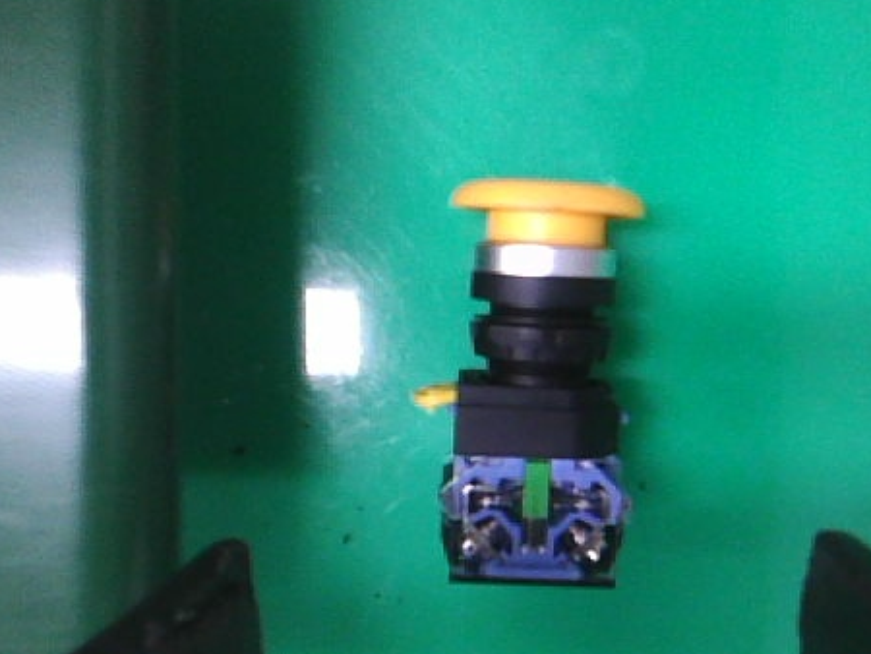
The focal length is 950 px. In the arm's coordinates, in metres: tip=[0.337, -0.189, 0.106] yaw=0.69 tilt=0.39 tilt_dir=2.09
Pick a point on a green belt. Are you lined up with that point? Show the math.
Green belt: at (848, 200)
Where the gripper would land: (527, 524)
Offset right in the picture ≈ 0.079 m
Offset up in the picture ≈ 0.069 m
Picture right, in the arm's axes = (cos(yaw), sin(yaw)) = (cos(0.69), sin(0.69)) = (0.771, 0.637)
Picture up, in the arm's axes = (-sin(yaw), cos(yaw)) = (-0.637, 0.771)
Move = offset right × picture right + offset up × picture up = 0.079 × (0.771, 0.637) + 0.069 × (-0.637, 0.771) = (0.017, 0.104) m
New position = tip + move = (0.337, -0.189) + (0.017, 0.104) = (0.354, -0.085) m
Distance to move = √(0.017² + 0.104²) = 0.105 m
Lined up (within 0.02 m)? 0.105 ≥ 0.02, so no
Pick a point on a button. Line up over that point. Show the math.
Button: at (535, 416)
Where the gripper would land: (527, 524)
Offset right in the picture ≈ 0.002 m
Offset up in the picture ≈ 0.021 m
Picture right, in the arm's axes = (cos(yaw), sin(yaw)) = (cos(0.69), sin(0.69)) = (0.771, 0.637)
Picture up, in the arm's axes = (-sin(yaw), cos(yaw)) = (-0.637, 0.771)
Move = offset right × picture right + offset up × picture up = 0.002 × (0.771, 0.637) + 0.021 × (-0.637, 0.771) = (-0.012, 0.017) m
New position = tip + move = (0.337, -0.189) + (-0.012, 0.017) = (0.325, -0.172) m
Distance to move = √((-0.012)² + 0.017²) = 0.021 m
Lined up before moving (within 0.02 m)? 0.021 ≥ 0.02, so no
